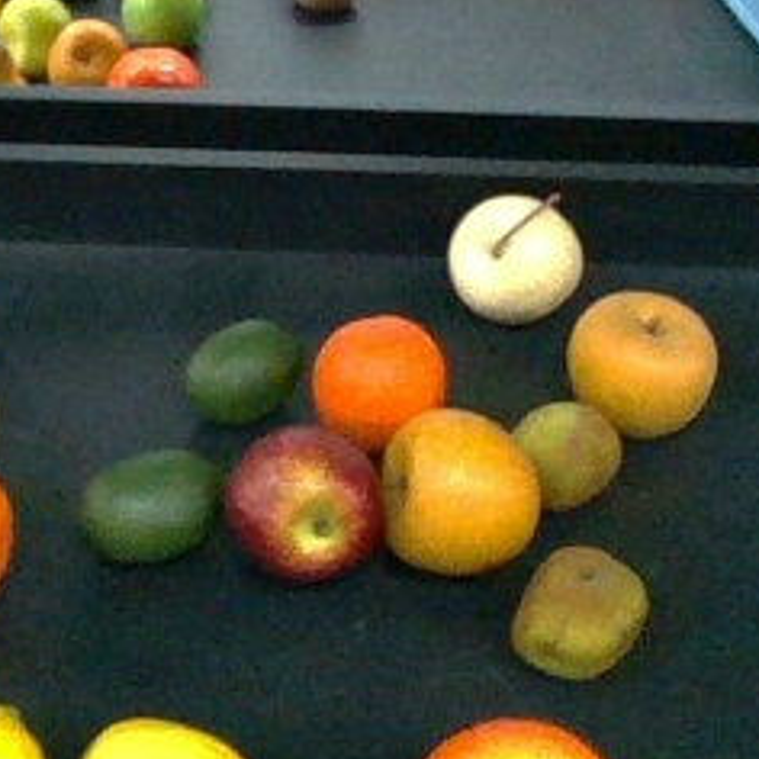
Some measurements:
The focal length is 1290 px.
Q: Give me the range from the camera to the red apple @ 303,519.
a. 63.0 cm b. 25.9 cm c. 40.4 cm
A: a. 63.0 cm
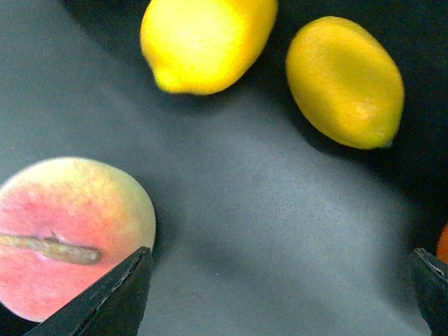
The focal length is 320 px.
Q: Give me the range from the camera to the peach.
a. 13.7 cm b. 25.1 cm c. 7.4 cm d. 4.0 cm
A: a. 13.7 cm
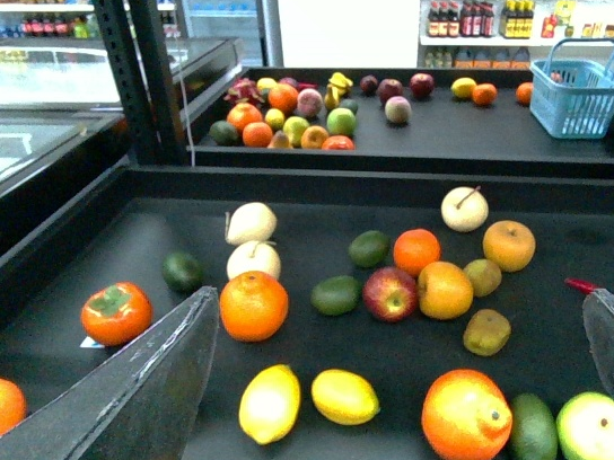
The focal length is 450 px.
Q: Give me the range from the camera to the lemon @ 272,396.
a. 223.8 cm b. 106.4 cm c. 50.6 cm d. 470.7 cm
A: c. 50.6 cm
